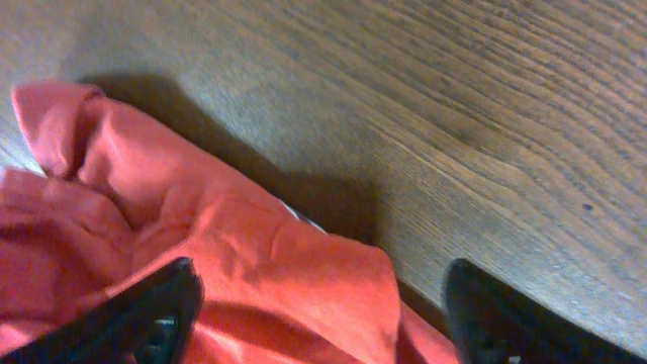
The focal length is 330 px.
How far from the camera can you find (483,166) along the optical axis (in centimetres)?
12.7

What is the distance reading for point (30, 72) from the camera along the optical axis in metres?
0.205

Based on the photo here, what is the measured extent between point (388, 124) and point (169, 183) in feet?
0.323

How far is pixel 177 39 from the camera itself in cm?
16.6

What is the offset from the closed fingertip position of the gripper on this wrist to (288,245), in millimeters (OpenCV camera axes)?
(-10, -14, 13)

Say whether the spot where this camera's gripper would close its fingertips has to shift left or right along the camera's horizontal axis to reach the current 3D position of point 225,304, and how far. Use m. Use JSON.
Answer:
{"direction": "left", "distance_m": 0.031}

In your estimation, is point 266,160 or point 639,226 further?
point 266,160

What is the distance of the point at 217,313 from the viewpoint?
0.108 meters

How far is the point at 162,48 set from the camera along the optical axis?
169mm

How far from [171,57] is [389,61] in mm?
112

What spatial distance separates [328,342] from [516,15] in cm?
13.4

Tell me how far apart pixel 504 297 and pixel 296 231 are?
64 millimetres

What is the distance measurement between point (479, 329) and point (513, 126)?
7.6cm

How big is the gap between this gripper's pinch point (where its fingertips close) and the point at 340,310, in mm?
11

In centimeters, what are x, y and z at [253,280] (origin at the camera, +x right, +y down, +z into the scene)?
(-2.1, 3.2, 10.4)

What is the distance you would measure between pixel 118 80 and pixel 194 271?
13.6 centimetres

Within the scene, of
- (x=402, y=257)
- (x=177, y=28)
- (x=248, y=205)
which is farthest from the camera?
(x=177, y=28)

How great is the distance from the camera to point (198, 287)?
10.1 centimetres

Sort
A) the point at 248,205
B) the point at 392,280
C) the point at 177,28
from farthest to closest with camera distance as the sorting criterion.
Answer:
the point at 177,28
the point at 248,205
the point at 392,280

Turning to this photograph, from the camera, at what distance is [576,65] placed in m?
0.114

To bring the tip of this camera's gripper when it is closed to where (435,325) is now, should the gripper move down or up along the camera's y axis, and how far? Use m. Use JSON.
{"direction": "down", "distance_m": 0.027}

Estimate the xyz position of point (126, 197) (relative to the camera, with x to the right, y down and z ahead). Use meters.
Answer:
(-0.088, 0.008, 0.149)

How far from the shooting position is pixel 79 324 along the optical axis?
62 millimetres

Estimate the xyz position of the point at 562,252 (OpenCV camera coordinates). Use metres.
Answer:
(0.091, 0.027, 0.122)

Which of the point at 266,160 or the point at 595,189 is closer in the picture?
the point at 595,189

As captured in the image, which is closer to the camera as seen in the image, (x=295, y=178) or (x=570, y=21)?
(x=570, y=21)

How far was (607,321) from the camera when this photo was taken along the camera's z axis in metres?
0.120
